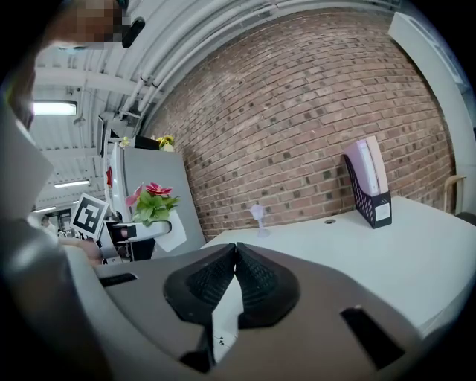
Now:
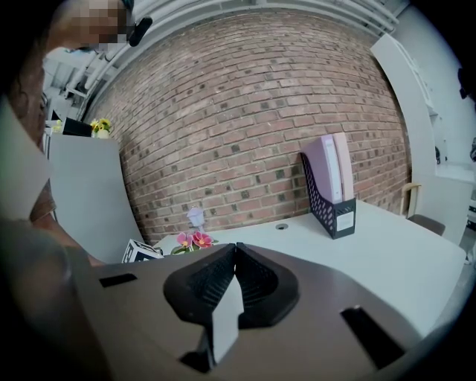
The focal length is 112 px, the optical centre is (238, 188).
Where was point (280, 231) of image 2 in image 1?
[327, 225]
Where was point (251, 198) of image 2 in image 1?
[302, 197]
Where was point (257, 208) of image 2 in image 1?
[308, 206]
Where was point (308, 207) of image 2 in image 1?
[353, 205]
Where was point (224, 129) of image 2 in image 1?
[275, 139]
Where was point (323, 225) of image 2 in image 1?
[365, 218]
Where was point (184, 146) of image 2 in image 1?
[242, 156]
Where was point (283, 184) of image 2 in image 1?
[330, 183]
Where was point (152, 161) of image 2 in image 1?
[214, 169]
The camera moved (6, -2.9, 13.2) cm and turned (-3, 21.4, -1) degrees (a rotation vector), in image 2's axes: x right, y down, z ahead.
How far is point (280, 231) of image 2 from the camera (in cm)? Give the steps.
Match in image 1: (327, 225)
Lens distortion: too large to triangulate
Depth by eye ≈ 45.5 cm
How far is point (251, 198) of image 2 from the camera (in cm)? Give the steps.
Match in image 1: (302, 197)
Lens distortion: too large to triangulate
Depth by eye ≈ 56.8 cm
